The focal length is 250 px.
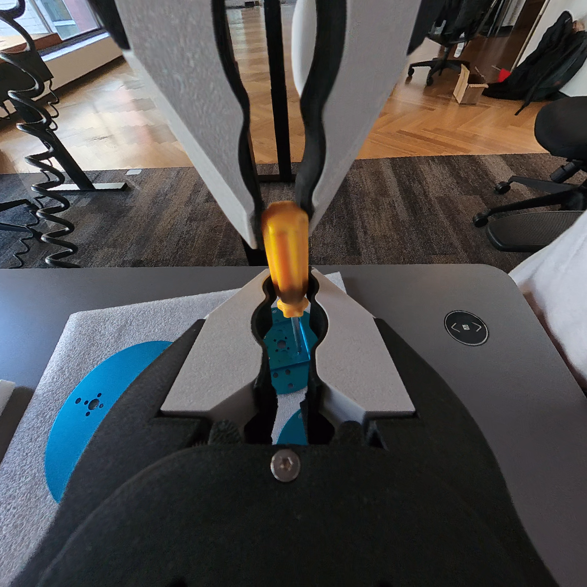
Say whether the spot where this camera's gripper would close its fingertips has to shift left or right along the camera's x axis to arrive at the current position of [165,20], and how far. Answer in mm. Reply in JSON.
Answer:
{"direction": "left", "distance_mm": 25}

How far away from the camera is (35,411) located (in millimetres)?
197

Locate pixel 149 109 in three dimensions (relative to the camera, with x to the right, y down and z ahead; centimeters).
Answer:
(-158.5, -202.7, 271.9)

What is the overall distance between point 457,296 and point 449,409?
0.691 feet

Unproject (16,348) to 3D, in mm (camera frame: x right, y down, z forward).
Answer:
(-264, 52, 235)

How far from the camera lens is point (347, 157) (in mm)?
78

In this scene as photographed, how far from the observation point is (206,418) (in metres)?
0.063

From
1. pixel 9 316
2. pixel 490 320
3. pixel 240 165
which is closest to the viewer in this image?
pixel 240 165

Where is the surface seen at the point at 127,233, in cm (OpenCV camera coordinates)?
(-98.0, -35.5, 145.5)

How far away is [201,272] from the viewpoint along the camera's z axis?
0.914 ft

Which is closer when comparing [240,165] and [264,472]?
[264,472]

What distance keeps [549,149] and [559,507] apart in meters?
1.337

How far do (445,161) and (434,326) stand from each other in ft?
6.598

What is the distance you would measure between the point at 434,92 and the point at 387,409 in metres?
3.536

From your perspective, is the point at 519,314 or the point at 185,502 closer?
the point at 185,502

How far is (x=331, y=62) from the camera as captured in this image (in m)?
0.061

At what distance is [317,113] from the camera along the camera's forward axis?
0.219 feet

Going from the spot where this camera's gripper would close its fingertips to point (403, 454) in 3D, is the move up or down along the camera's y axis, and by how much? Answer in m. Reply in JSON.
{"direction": "down", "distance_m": 0.050}

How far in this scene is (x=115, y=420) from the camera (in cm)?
6.2

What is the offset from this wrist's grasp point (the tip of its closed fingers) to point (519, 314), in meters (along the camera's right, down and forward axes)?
(0.204, 0.033, 0.069)

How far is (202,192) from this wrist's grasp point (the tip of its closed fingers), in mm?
1769

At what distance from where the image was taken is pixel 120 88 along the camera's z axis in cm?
327.3

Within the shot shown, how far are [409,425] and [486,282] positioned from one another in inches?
9.82

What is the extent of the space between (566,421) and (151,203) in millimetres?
1961

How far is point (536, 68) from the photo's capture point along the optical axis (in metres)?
2.200

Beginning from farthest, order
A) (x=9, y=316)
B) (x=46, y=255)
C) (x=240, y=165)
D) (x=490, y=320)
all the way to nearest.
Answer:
(x=46, y=255)
(x=9, y=316)
(x=490, y=320)
(x=240, y=165)

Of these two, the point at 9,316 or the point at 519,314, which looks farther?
the point at 9,316
